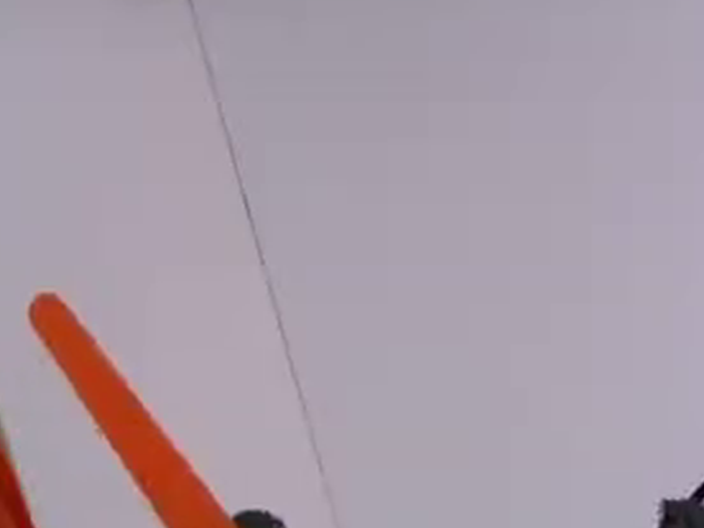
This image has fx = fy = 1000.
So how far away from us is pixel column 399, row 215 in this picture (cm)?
The camera is 83.1 centimetres from pixel column 399, row 215.
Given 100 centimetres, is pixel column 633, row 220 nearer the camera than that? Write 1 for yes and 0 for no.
1
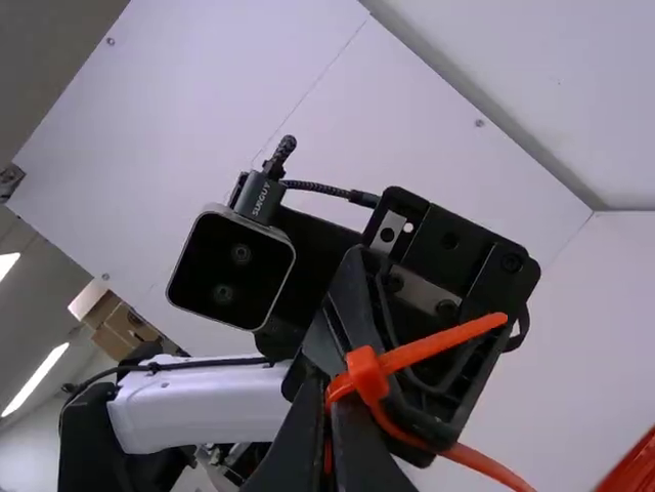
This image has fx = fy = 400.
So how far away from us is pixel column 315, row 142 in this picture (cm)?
The camera is 80.0 centimetres from pixel column 315, row 142.
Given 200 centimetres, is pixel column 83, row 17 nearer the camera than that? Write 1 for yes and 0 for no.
1
